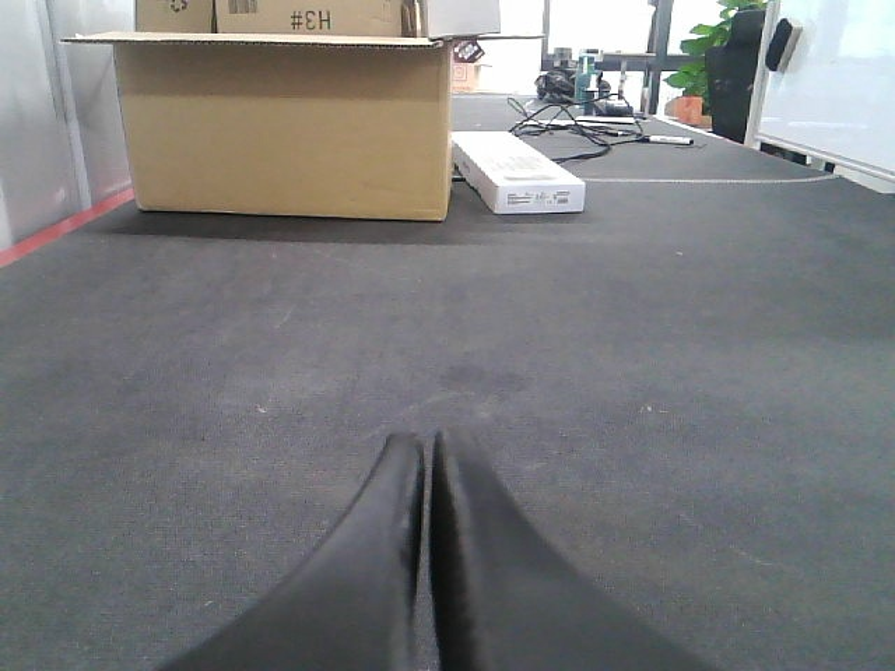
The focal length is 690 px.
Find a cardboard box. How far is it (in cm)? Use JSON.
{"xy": [253, 125], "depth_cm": 96.0}
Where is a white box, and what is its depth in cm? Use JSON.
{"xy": [513, 178], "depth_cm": 108.6}
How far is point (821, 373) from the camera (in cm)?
56.1
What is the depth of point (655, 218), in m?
1.038
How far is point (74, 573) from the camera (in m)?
0.347
